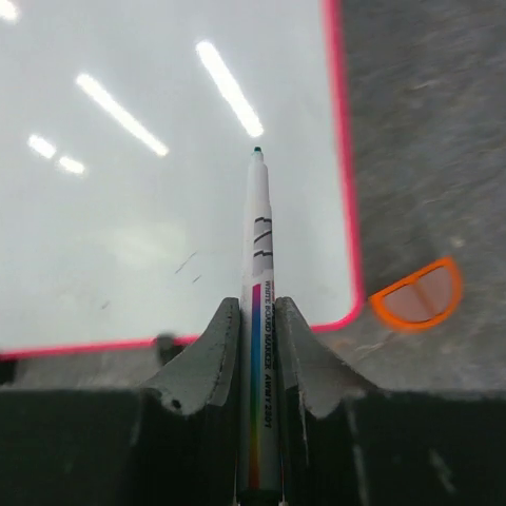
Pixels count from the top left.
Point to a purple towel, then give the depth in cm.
I don't see the purple towel anywhere in the frame.
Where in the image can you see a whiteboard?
(62,179)
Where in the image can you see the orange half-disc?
(417,294)
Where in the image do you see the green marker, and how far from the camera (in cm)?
(255,238), 14.9 cm
